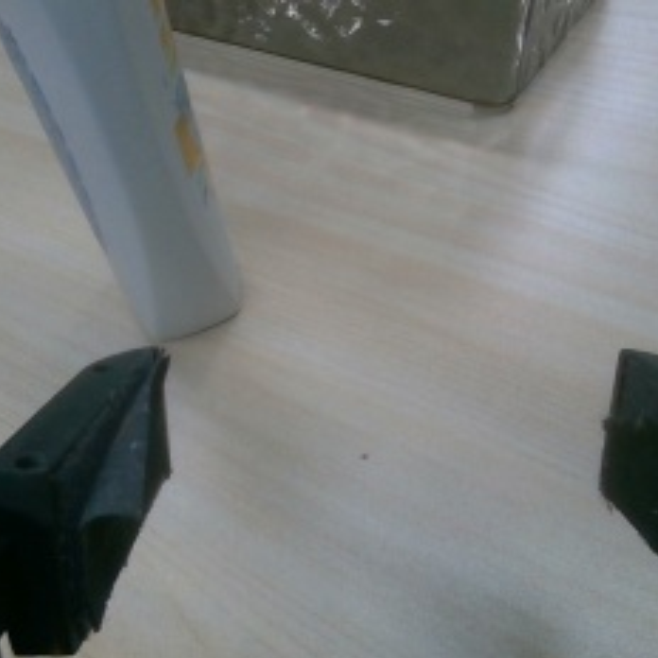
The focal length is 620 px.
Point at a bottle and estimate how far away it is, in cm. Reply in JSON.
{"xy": [89, 49], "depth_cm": 11.1}
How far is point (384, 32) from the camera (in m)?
0.240
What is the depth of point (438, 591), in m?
0.135
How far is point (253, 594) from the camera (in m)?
0.137
